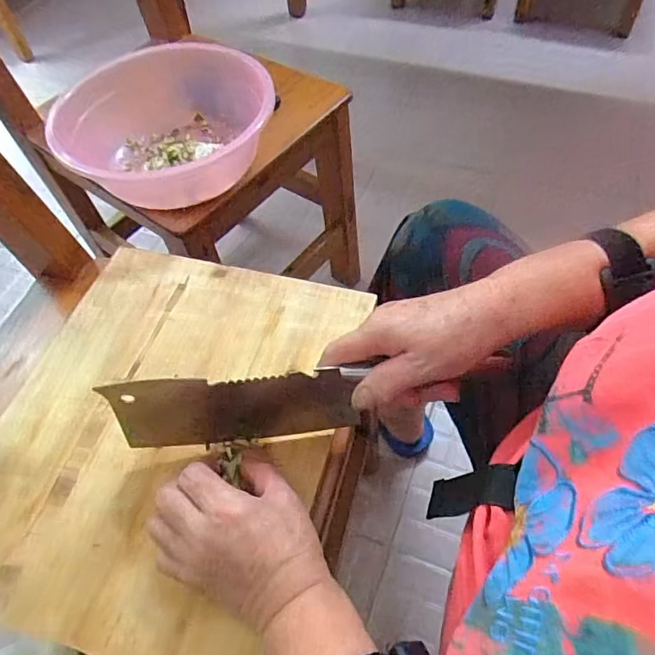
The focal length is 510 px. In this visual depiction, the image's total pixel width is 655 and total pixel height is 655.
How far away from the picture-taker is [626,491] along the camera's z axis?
197 millimetres

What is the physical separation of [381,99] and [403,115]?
8.1 cm

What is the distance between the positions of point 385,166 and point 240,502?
1088mm

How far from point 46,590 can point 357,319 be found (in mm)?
333

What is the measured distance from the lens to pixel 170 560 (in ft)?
1.157

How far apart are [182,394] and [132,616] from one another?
6.33 inches

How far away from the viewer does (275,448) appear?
0.429 meters

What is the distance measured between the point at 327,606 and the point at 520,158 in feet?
4.369

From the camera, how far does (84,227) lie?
35.57 inches

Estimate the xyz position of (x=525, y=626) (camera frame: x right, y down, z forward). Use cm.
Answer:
(7.3, 11.0, 18.6)

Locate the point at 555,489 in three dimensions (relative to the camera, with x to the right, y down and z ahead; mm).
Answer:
(108, 77, 240)

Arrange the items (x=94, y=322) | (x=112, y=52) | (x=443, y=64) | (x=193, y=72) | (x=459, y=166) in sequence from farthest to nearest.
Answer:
(x=112, y=52), (x=443, y=64), (x=459, y=166), (x=193, y=72), (x=94, y=322)

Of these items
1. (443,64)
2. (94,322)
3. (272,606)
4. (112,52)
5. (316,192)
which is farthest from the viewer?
(112,52)

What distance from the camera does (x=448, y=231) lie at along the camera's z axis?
0.485m

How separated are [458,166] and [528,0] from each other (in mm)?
807

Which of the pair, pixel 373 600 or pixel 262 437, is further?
pixel 373 600

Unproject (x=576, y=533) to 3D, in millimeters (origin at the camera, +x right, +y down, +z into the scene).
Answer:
(99, 82, 201)

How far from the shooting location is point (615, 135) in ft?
4.471

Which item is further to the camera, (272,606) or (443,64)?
(443,64)

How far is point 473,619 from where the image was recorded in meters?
0.224

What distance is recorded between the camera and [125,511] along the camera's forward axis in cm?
40.5

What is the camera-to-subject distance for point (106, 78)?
66.0 cm

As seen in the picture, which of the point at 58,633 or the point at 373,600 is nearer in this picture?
the point at 58,633
